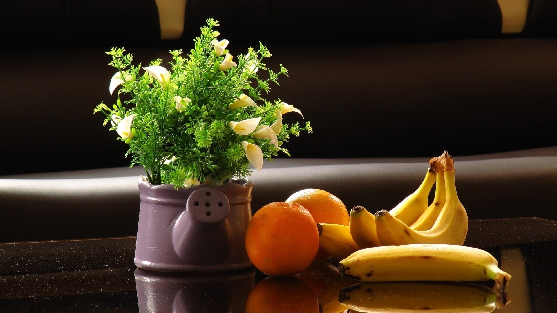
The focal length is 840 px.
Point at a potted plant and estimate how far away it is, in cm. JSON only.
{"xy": [196, 147], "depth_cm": 84.2}
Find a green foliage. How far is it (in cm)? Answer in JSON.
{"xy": [199, 117], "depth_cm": 83.8}
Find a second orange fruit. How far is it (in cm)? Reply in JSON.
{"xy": [282, 239], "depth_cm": 85.4}
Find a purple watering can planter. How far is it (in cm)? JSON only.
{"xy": [194, 227], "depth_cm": 86.0}
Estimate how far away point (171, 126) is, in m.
0.859
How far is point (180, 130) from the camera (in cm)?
85.9
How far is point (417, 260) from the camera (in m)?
0.840
